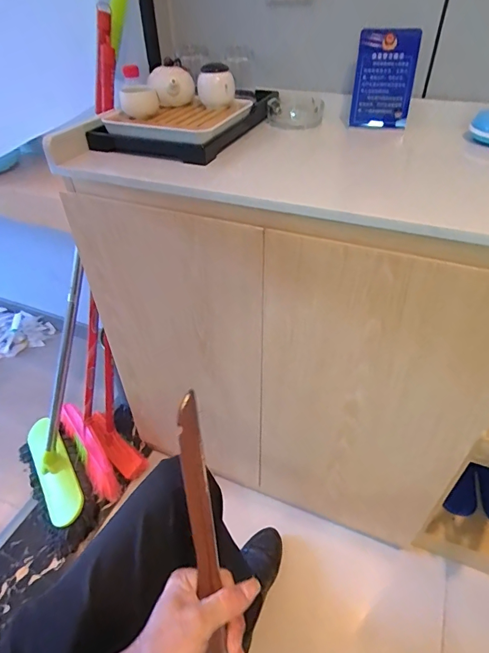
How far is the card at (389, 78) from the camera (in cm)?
69.7
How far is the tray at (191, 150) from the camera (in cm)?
72.5
